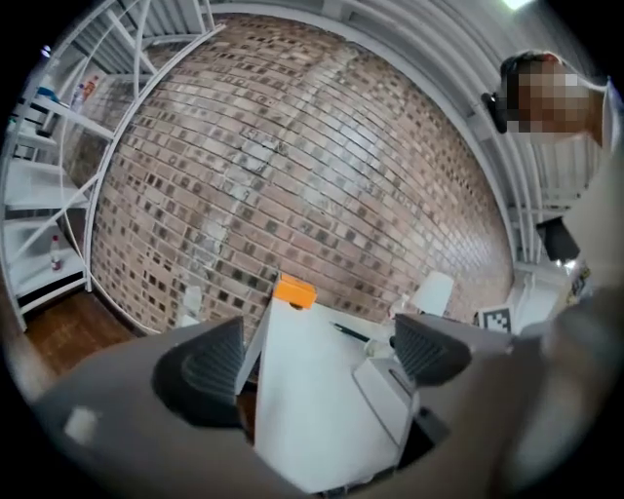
> whats closer to the camera the spot at pixel (344, 344) or the spot at pixel (363, 235)
The spot at pixel (344, 344).
> please estimate depth for the spot at pixel (307, 362)
Around 29.1 centimetres.
> Depth to the spot at pixel (306, 249), please.
Around 61.2 centimetres.
> Depth of the spot at pixel (211, 155) from the viewer?
Around 46.5 centimetres.
